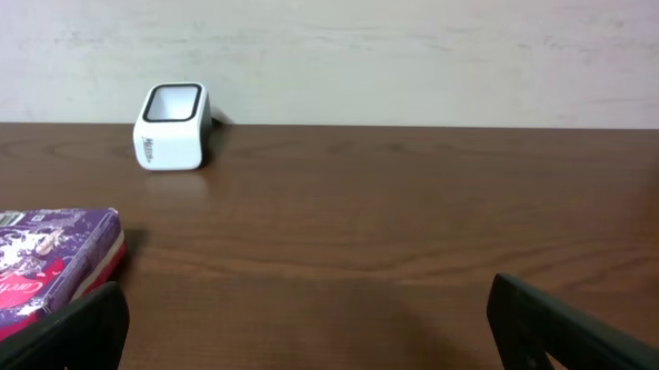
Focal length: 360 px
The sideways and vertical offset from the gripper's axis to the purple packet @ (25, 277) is 19.5 cm left and 9.5 cm down.
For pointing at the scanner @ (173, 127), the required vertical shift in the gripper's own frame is down.
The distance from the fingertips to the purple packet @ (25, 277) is 25.2 cm.
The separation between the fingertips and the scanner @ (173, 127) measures 41.7 cm.
